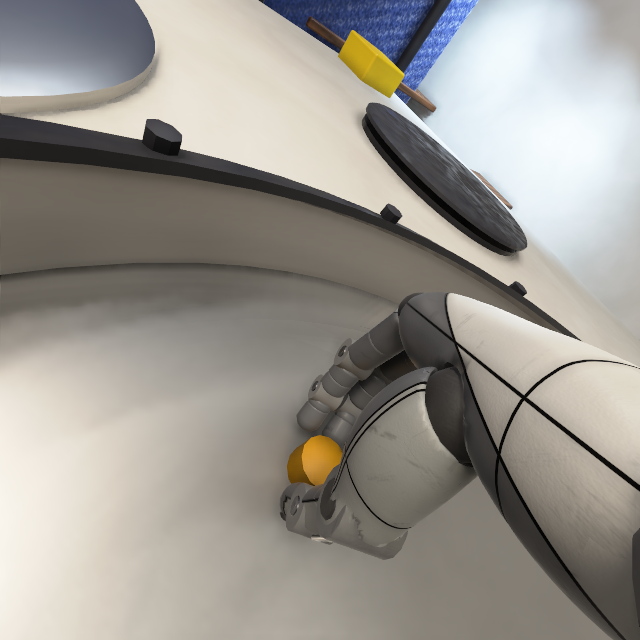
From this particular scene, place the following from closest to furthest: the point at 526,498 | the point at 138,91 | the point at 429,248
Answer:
the point at 526,498 → the point at 429,248 → the point at 138,91

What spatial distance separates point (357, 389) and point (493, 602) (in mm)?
151

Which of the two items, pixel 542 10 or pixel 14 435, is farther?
pixel 542 10

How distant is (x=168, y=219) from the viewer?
6.98 inches

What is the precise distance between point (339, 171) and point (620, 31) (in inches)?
94.58

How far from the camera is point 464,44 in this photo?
228.7 cm

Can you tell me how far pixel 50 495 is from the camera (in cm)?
12.1

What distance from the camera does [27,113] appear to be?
0.247 metres

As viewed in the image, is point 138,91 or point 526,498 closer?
point 526,498

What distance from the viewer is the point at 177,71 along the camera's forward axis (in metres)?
0.432

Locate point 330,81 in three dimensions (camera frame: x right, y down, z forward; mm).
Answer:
(30, -686, 953)

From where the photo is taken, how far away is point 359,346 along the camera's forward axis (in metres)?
0.162

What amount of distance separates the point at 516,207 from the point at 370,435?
8.639 ft

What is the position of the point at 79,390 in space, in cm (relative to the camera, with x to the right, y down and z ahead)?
(-10.6, 3.1, 14.6)

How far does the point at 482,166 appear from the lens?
7.648ft

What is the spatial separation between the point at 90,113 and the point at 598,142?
8.434 ft

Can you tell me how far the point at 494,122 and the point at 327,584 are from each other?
2.804 metres

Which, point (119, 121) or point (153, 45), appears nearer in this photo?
point (119, 121)

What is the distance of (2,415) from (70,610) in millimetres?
73

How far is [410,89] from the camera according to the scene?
7.158 feet

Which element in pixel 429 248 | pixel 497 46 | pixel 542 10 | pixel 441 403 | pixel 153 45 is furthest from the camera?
pixel 497 46

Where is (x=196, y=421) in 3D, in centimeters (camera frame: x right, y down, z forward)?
(-6.2, 5.1, 16.5)

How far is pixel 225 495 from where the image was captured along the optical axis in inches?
6.00
